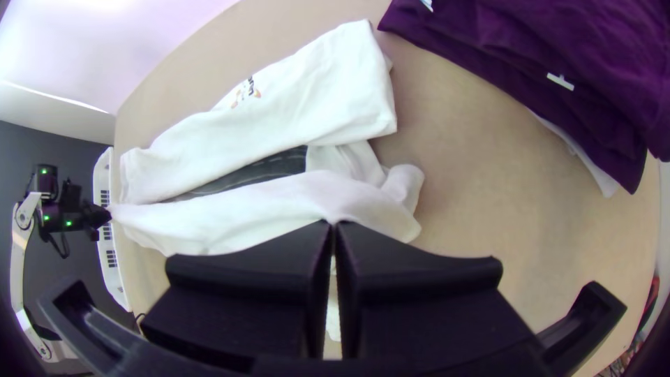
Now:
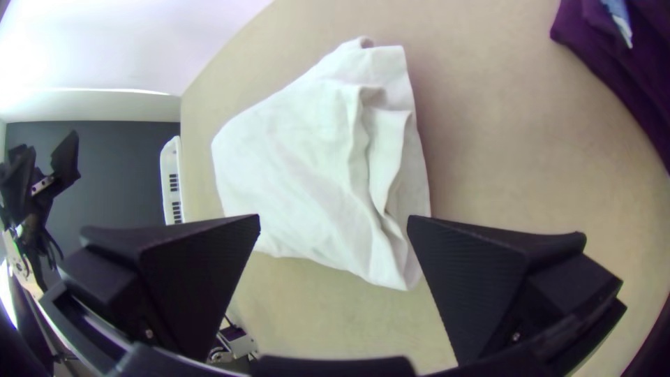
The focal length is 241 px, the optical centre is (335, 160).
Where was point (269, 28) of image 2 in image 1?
[194, 48]
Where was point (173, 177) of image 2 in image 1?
[104, 193]
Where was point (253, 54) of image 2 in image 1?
[179, 69]
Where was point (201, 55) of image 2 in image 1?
[138, 74]
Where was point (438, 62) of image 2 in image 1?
hidden
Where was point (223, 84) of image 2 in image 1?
[153, 95]
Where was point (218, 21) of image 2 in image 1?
[156, 42]
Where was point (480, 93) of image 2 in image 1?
hidden
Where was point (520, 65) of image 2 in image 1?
hidden
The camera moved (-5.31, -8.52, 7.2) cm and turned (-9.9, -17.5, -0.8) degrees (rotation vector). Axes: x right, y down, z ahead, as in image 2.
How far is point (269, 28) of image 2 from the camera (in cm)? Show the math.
Same point in image 1: (194, 48)
Lens distortion: too large to triangulate
Estimated depth ≈ 33.1 cm
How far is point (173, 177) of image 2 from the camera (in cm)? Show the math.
Same point in image 1: (104, 193)
Lens distortion: too large to triangulate
Estimated depth ≈ 90.1 cm
